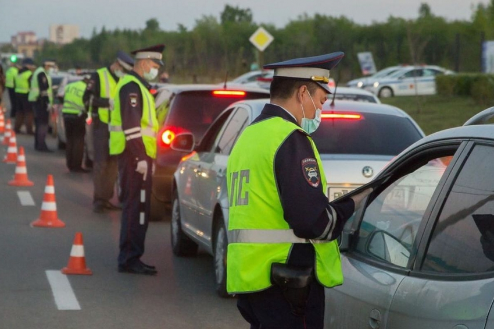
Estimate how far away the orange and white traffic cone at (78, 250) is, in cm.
864.8
